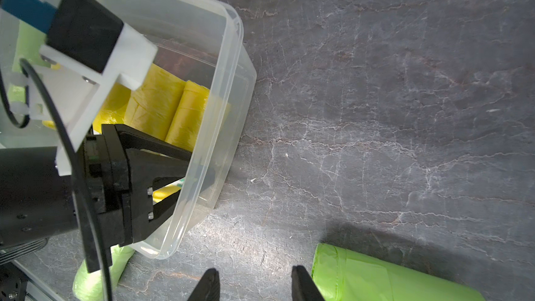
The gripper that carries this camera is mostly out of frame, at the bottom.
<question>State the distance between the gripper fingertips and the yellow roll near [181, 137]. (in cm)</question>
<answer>Roughly 17.3cm.</answer>
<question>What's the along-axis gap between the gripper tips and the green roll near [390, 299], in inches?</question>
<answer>Around 1.7in forward.</answer>
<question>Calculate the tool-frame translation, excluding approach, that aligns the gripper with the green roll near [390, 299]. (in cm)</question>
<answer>It's 10.9cm to the right and 7.5cm down in the gripper's frame.</answer>
